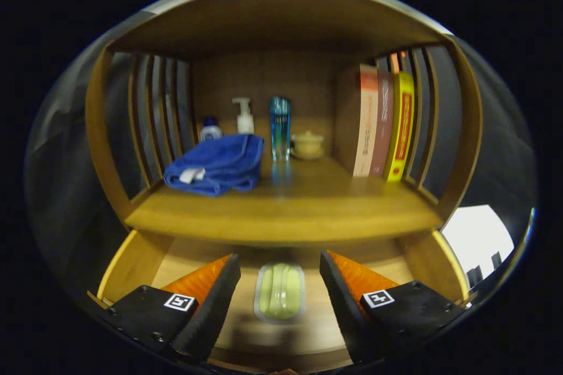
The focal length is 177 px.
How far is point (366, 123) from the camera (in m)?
0.308
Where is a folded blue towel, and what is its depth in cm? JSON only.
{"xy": [216, 169], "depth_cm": 30.0}
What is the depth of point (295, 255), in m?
0.295
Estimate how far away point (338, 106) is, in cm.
42.6
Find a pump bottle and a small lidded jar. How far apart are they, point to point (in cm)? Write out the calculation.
Pump bottle: pixel (244, 117), depth ≈ 43.7 cm
Small lidded jar: pixel (307, 144), depth ≈ 42.7 cm
Gap in the image plane ≈ 19.0 cm
Depth gap = 43.7 - 42.7 = 1.0 cm
Total distance = √(gap in the image plane² + depth gap²) = √(19.0² + 1.0²) = 19.0 cm
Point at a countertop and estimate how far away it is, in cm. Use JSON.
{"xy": [285, 215], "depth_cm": 25.4}
